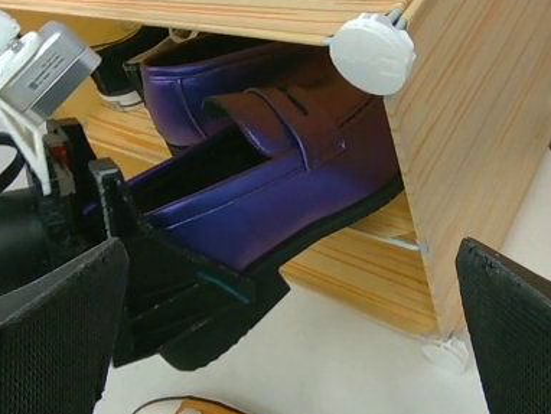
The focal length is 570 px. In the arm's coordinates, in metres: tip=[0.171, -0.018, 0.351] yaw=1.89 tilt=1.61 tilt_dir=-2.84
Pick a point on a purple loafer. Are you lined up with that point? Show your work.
Purple loafer: pixel (254, 214)
Spot straight below the gripper: (319, 304)
Error right in the picture ≈ -0.058 m
Error up in the picture ≈ 0.113 m
Picture right, in the arm's axes = (cos(yaw), sin(yaw)) = (cos(1.89), sin(1.89)) = (-0.314, 0.949)
Picture up, in the arm's axes = (-sin(yaw), cos(yaw)) = (-0.949, -0.314)
Move = error right × picture right + error up × picture up = -0.058 × (-0.314, 0.949) + 0.113 × (-0.949, -0.314) = (-0.089, -0.091) m
New position = tip + move = (0.171, -0.018) + (-0.089, -0.091) = (0.082, -0.109) m
Distance to move = √((-0.089)² + (-0.091)²) = 0.127 m
Lined up (within 0.02 m)? 0.127 ≥ 0.02, so no
